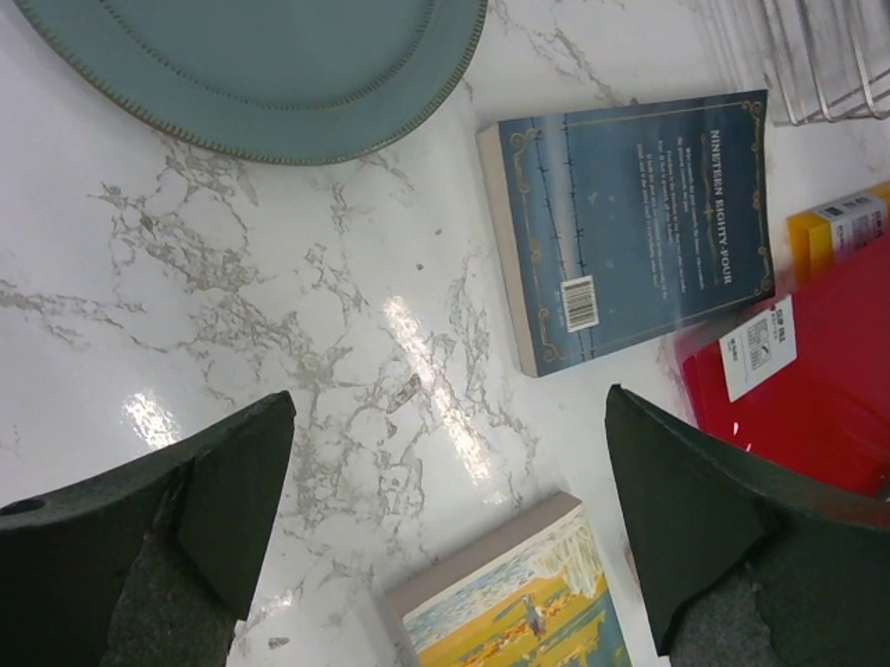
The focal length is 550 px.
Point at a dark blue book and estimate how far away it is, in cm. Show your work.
Pixel: (640, 223)
Edge pixels: (619, 107), (663, 334)
Apparent size = √((663 - 619)² + (334 - 107)²) = 231 px
Real size ≈ 14.4 cm
Distance from the camera = focal length · real size / apparent size = 550 · 14.4 / 231 = 34.3 cm
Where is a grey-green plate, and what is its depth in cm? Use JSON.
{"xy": [264, 70], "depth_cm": 26.4}
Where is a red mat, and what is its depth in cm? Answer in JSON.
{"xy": [821, 396], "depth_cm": 43.1}
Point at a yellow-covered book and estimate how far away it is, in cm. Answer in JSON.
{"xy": [522, 598], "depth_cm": 32.1}
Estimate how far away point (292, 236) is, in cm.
27.7
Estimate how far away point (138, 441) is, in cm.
25.6
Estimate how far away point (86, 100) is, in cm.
23.8
